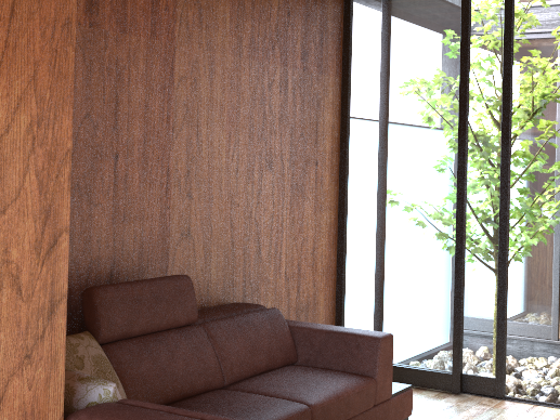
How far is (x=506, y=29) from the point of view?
5228 mm

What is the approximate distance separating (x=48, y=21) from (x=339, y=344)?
8.27 ft

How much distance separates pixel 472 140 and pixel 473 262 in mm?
677

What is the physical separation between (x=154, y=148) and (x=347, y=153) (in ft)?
5.92

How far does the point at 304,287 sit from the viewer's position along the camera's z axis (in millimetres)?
5399

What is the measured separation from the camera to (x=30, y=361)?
2.38 m

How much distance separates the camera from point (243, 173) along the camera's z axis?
4.78m

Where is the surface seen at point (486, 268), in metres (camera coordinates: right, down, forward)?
(1.13, 0.32, 5.35)

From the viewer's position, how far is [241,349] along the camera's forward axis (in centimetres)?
417

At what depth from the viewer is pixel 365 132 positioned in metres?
5.63

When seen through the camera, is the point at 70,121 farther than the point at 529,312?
No

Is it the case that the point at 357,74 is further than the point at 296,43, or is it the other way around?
the point at 357,74

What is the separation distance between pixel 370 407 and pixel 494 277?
4.54 ft

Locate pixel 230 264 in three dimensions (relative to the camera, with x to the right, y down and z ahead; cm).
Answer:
(-24, 27, 472)

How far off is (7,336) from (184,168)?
2106 mm

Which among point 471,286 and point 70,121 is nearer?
point 70,121

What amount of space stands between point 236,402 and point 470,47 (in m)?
2.61

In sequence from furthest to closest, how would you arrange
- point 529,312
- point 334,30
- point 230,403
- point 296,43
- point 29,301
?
1. point 529,312
2. point 334,30
3. point 296,43
4. point 230,403
5. point 29,301

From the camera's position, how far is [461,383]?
5.40m

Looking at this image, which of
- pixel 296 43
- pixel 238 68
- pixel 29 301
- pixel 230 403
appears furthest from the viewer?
pixel 296 43

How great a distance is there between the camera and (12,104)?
7.46 feet

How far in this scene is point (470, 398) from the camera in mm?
5299

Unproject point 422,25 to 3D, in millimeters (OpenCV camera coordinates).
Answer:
(812, -1050, 5434)
